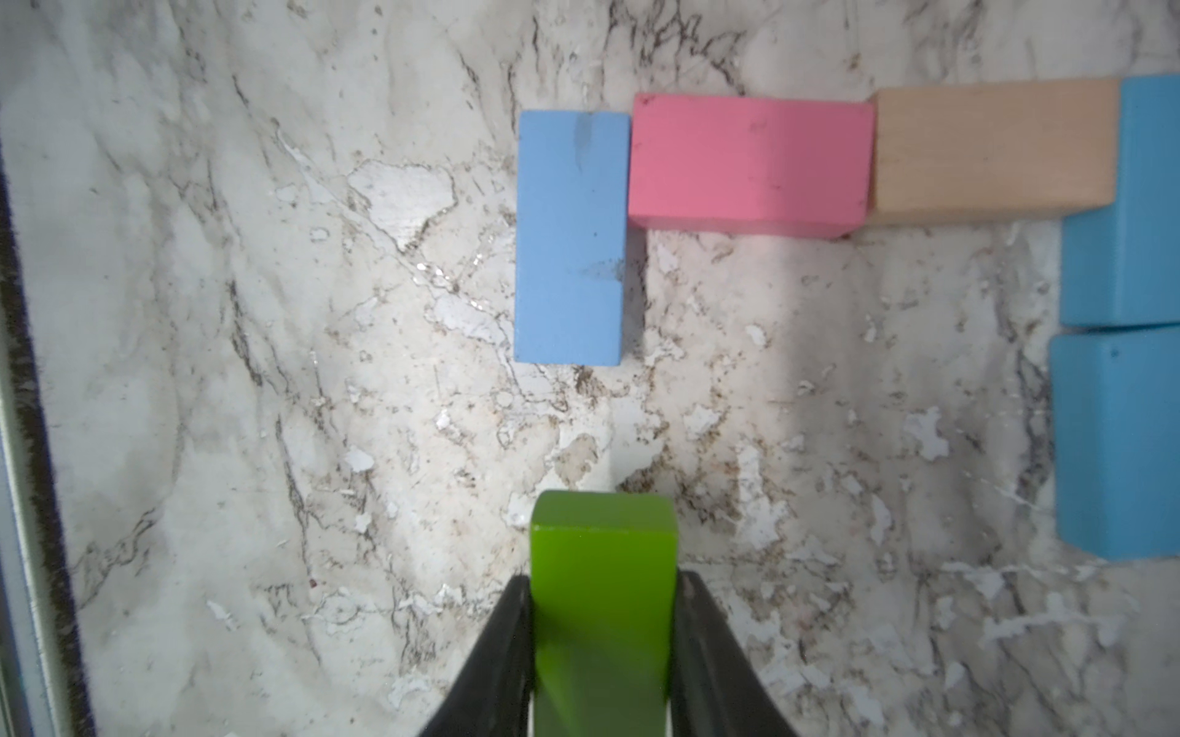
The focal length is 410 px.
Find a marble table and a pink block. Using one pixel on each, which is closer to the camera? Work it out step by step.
Marble table: at (256, 382), depth ≈ 12.7 cm
Pink block: at (751, 161), depth ≈ 10.6 cm
Compare the depths: 10.6 < 12.7
Closer to the camera: pink block
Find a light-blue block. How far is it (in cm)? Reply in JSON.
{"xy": [570, 234], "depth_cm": 10.8}
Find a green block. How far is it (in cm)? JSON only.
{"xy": [603, 542], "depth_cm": 8.1}
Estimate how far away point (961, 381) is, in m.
0.122
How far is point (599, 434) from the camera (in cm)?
12.6
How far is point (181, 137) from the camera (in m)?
0.122
